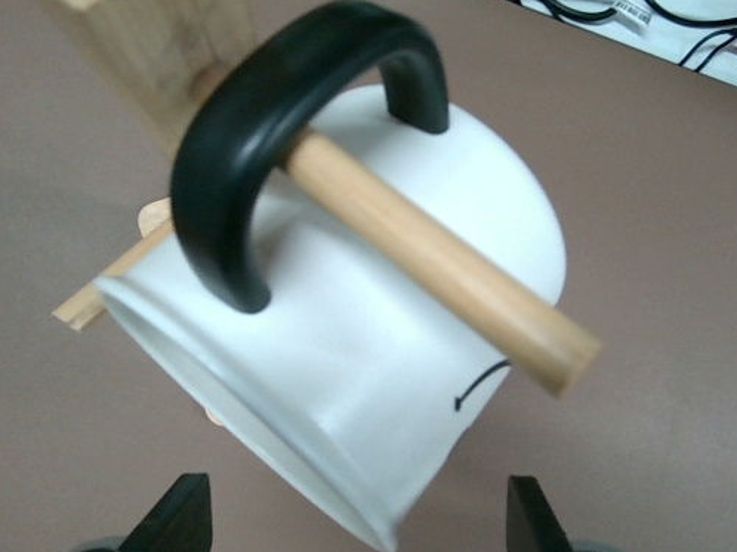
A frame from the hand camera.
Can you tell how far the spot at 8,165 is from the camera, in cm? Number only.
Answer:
41.0
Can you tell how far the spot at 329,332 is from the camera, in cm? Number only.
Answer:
10.9
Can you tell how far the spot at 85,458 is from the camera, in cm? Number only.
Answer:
38.2
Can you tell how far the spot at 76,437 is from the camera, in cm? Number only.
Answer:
38.4
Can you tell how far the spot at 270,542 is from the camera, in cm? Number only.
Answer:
38.0
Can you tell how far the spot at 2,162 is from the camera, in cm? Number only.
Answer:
41.0
